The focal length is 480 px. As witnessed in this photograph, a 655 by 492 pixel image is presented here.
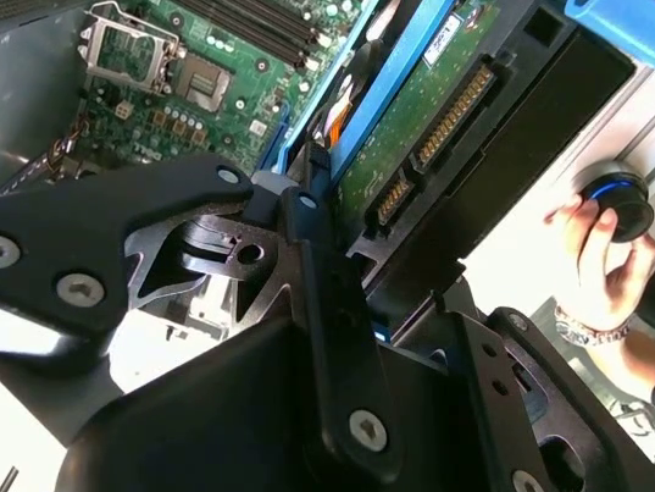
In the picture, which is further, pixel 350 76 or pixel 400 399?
pixel 350 76

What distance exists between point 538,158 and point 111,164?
424 millimetres

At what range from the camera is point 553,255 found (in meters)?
0.465

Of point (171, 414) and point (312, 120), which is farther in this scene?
point (312, 120)

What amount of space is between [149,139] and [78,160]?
2.61 inches

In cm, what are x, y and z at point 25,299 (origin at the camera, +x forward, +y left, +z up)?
(6.2, 3.9, -0.7)

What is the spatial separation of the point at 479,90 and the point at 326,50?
315 millimetres

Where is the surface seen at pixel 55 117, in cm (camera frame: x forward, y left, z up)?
(38.6, 22.3, 10.5)

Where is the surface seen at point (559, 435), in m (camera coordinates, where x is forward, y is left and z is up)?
(0.102, -0.048, -0.039)

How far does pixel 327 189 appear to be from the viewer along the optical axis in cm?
14.3

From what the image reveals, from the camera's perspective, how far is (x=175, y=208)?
92mm

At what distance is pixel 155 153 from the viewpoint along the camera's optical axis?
17.24 inches

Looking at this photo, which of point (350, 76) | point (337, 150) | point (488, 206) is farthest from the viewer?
point (350, 76)

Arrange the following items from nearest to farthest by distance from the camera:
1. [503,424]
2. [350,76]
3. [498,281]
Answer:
[503,424] < [350,76] < [498,281]

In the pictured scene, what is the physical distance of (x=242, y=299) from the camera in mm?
115

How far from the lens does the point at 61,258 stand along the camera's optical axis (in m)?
0.070

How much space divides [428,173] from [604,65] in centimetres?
3.7

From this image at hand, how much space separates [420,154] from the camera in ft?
0.352

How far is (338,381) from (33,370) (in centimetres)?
4.2

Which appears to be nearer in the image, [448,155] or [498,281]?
[448,155]

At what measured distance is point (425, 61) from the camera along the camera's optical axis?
0.402 feet

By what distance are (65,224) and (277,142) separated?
356mm

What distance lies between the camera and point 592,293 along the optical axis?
46.1cm
